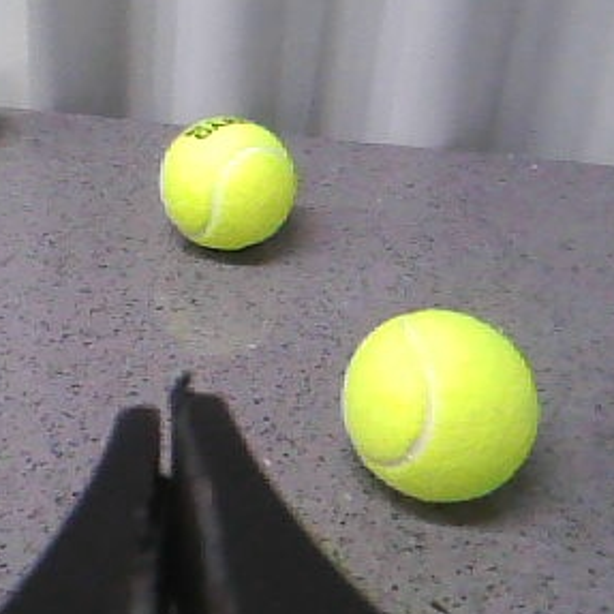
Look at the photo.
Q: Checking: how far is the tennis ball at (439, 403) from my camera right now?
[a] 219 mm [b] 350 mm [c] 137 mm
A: b
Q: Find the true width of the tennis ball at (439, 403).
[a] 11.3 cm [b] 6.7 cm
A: b
